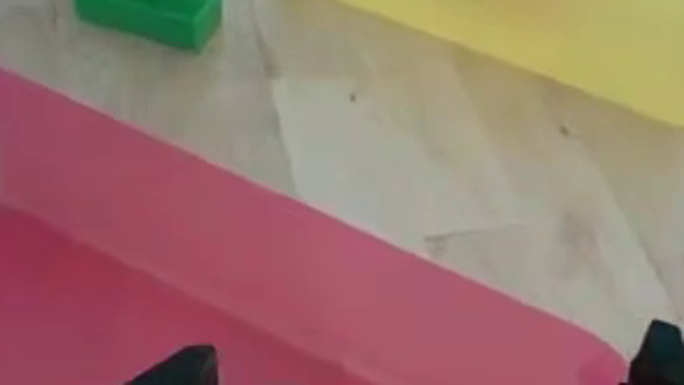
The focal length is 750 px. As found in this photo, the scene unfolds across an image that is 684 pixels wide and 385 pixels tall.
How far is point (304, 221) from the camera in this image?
22.9 cm

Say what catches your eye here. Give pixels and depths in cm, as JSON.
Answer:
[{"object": "pink tray", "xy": [128, 288], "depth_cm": 27.6}]

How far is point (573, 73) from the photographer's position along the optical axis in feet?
1.213

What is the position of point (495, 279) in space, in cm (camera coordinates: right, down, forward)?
(6.1, 3.5, 29.9)

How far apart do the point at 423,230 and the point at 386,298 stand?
0.081 meters

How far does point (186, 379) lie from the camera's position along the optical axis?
90mm

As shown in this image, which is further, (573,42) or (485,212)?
(573,42)

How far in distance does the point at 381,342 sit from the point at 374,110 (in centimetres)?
13.4

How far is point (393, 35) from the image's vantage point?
38.7 centimetres

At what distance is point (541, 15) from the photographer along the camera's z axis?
35.4 cm

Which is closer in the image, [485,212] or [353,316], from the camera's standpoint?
[353,316]

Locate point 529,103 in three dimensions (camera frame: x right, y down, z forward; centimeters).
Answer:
(9.1, -4.3, 36.7)

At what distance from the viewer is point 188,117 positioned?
0.336 m

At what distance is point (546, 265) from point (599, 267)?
0.023 meters

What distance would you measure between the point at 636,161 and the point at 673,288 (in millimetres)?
70

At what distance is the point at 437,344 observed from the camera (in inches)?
9.40

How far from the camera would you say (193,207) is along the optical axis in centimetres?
24.7
